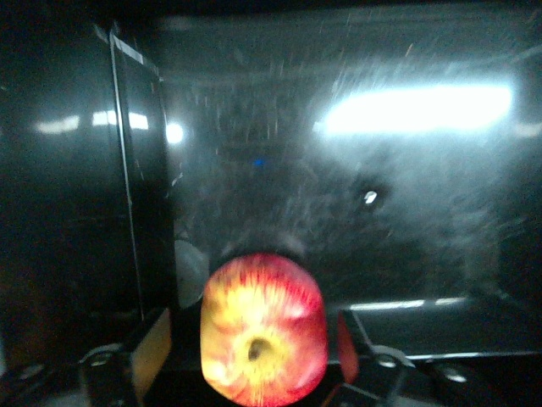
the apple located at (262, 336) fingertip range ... 1.8 cm
